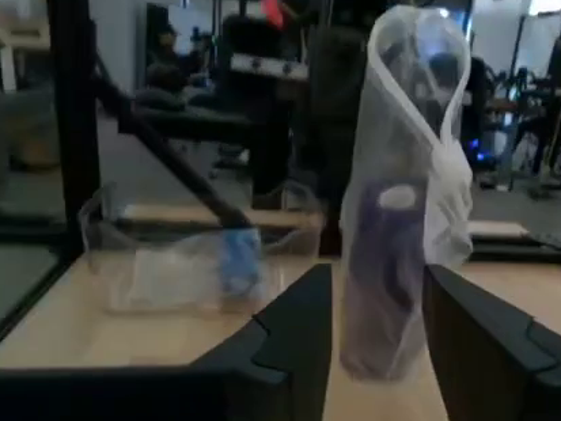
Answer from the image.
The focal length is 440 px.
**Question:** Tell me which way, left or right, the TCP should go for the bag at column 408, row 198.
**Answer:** Right, I think.

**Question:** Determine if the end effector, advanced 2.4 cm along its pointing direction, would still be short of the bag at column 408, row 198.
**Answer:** Yes.

